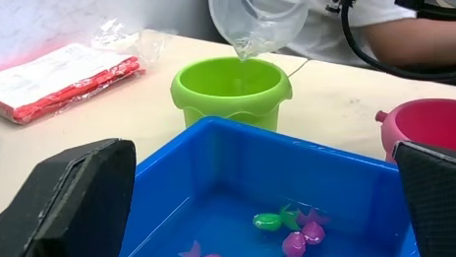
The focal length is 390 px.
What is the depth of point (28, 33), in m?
0.64
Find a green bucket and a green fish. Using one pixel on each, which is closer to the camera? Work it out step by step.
Green bucket: at (230, 85), depth ≈ 43.3 cm
Green fish: at (267, 222), depth ≈ 30.6 cm
Depths: 30.6 < 43.3
Closer to the camera: green fish
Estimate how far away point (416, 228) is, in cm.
8.8
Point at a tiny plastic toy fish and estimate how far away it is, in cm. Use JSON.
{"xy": [294, 246], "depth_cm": 28.3}
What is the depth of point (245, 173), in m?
0.34
